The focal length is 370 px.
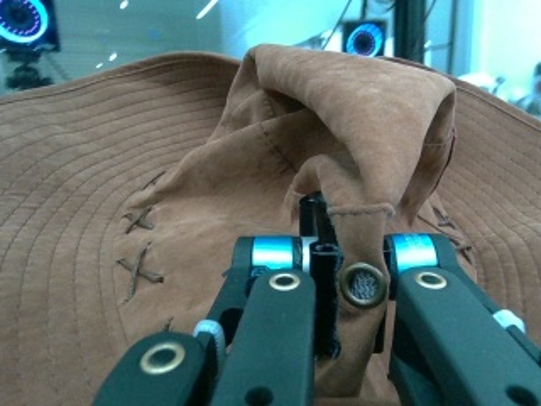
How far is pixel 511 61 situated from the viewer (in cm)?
296.7

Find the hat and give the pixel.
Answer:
(65, 210)

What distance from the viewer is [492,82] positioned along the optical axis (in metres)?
2.56

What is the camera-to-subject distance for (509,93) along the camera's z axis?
2772 mm

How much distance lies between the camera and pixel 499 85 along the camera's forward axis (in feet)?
8.41

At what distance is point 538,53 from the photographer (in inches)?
110.89
